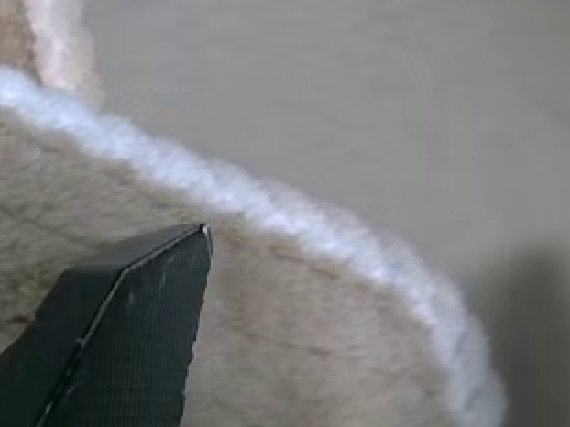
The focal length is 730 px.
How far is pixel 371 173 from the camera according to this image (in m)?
0.128

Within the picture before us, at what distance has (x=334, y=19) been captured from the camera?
14.7 cm

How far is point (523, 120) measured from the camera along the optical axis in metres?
0.139

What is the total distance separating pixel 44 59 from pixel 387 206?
65mm

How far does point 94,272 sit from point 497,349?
6.5 centimetres

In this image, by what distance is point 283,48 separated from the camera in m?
0.142

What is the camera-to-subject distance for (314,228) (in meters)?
0.120

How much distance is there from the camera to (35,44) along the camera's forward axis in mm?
132

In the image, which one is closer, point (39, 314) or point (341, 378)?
point (39, 314)

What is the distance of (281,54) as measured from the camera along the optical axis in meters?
0.141

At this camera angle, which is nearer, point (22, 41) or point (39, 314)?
point (39, 314)

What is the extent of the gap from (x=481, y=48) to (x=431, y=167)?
35mm

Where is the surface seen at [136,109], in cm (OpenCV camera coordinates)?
(-2.5, -1.8, 12.8)

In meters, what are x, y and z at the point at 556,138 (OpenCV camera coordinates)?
(0.054, -0.015, 0.137)

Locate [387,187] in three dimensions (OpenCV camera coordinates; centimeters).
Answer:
(1.8, -0.4, 12.7)

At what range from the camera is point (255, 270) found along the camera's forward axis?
0.115 meters

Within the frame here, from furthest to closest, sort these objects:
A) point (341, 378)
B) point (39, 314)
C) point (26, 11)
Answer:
point (26, 11) → point (341, 378) → point (39, 314)

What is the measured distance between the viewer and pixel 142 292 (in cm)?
8.1

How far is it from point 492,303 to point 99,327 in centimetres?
6.9

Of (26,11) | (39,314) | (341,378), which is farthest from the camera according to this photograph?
(26,11)

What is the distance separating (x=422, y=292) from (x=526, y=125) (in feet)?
0.148
